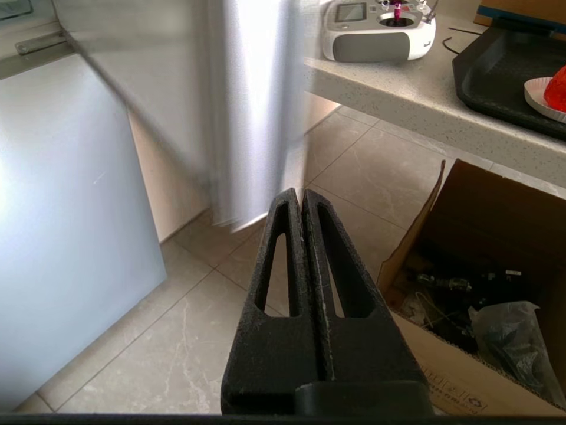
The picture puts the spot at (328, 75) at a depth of 53 cm.
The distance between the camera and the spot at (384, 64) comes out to 55 cm.
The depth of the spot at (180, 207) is 125 cm.
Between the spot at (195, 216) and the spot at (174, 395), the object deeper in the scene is the spot at (195, 216).
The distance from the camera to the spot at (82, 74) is 70 cm.
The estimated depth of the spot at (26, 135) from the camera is 66 cm.
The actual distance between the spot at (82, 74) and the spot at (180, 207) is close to 61 cm.
